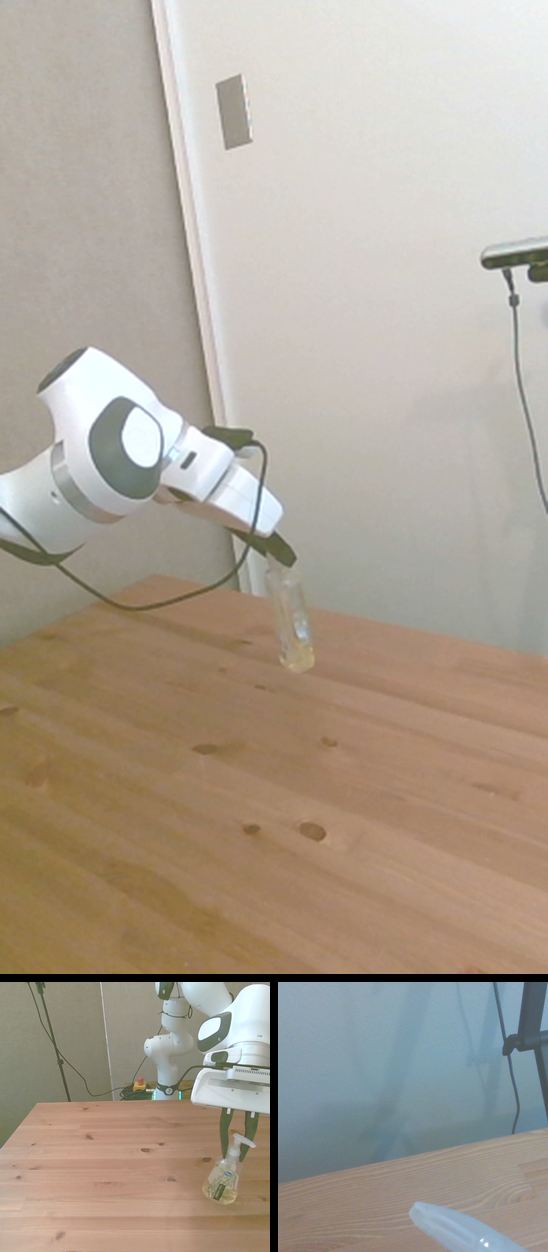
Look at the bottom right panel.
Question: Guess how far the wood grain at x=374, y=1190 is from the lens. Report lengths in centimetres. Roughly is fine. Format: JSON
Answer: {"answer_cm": 36}

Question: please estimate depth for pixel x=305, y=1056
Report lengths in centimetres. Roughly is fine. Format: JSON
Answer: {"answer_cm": 62}

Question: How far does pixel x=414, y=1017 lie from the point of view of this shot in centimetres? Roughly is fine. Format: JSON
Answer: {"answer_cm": 64}

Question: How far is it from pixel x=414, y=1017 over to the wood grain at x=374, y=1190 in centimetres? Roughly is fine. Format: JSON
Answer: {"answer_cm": 38}

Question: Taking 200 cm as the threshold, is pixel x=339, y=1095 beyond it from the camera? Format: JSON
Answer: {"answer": false}

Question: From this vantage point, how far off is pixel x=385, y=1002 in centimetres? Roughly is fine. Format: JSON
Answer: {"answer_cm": 60}

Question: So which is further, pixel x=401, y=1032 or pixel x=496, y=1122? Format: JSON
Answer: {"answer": "pixel x=496, y=1122"}

